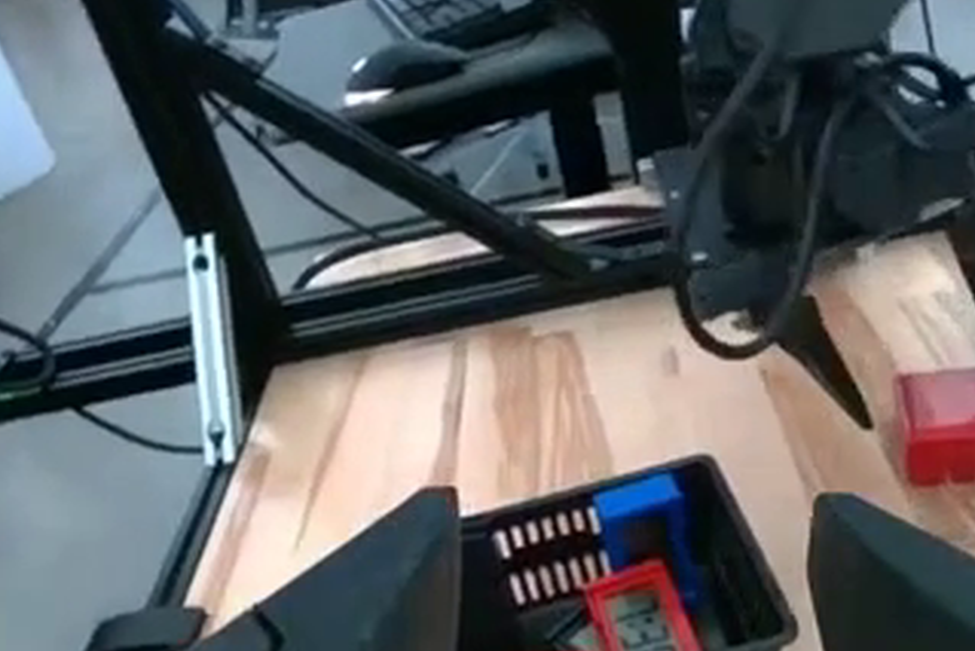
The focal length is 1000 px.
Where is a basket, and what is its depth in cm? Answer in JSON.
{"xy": [533, 551], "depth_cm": 43.8}
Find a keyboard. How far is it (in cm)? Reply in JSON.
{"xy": [453, 1], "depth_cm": 114.3}
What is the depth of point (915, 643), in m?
0.081
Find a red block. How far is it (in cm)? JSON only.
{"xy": [955, 435], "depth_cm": 45.0}
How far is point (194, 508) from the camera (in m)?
0.579
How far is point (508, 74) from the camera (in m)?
1.006
